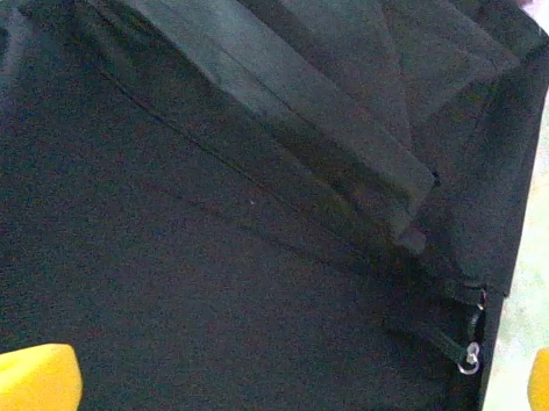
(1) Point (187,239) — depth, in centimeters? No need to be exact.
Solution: The distance between the lens and point (187,239) is 23 centimeters.
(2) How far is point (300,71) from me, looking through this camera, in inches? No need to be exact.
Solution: Relative to the camera, point (300,71) sits at a depth of 9 inches.
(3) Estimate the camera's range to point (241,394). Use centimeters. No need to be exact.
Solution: The camera is separated from point (241,394) by 22 centimeters.
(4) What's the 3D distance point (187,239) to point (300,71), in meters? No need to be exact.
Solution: Point (300,71) lies at a distance from point (187,239) of about 0.10 meters.
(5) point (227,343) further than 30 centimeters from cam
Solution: No.
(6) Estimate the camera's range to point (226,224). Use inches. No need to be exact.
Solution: From the lens, point (226,224) is about 10 inches away.
